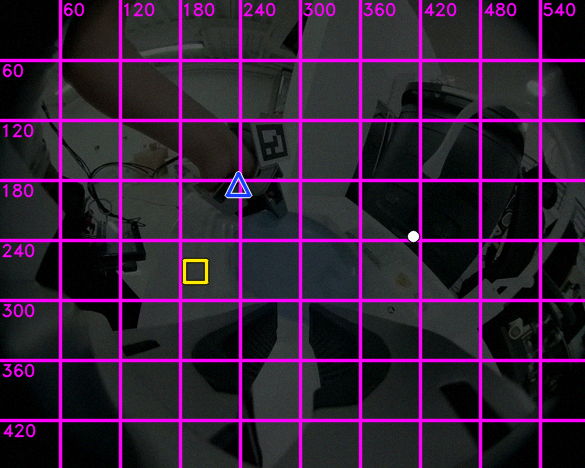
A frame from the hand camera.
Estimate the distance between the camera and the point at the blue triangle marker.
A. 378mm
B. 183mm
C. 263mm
B
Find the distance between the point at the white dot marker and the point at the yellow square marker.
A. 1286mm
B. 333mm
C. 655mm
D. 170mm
C
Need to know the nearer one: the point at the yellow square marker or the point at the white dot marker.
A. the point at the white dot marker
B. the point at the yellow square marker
B
